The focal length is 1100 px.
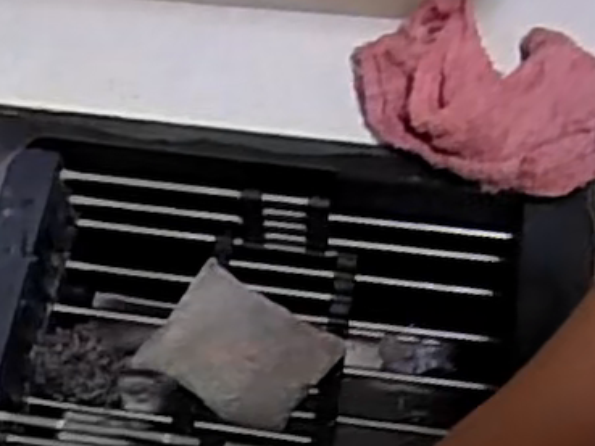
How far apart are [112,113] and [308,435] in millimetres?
248

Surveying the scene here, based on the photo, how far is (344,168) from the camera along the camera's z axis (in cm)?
71.1

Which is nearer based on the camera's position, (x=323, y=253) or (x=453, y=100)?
(x=453, y=100)

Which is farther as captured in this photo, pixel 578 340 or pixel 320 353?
pixel 320 353

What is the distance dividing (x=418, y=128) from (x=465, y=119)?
1.20 inches

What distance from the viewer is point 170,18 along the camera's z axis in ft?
2.518

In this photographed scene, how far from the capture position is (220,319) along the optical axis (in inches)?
28.51

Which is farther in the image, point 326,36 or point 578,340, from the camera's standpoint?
point 326,36

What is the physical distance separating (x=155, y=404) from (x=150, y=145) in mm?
169

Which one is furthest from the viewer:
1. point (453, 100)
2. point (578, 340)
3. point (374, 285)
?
point (374, 285)

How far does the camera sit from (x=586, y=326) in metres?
0.462

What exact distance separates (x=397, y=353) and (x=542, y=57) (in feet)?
0.686

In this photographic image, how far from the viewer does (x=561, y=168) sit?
2.231 ft

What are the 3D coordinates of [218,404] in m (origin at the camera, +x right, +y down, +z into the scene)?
(-0.051, 0.117, 0.698)

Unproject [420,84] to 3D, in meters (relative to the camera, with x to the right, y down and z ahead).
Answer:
(0.076, -0.086, 0.695)

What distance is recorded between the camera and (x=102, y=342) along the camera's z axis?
710 mm

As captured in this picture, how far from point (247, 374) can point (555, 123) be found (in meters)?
0.247

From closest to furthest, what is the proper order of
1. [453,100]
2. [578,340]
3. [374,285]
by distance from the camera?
1. [578,340]
2. [453,100]
3. [374,285]

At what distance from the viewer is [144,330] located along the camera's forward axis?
0.722 meters

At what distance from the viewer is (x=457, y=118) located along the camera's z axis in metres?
0.671

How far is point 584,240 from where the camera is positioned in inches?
26.90

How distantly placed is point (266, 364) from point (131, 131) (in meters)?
0.177

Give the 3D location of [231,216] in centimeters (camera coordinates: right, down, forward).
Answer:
(-4.4, -0.4, 73.0)
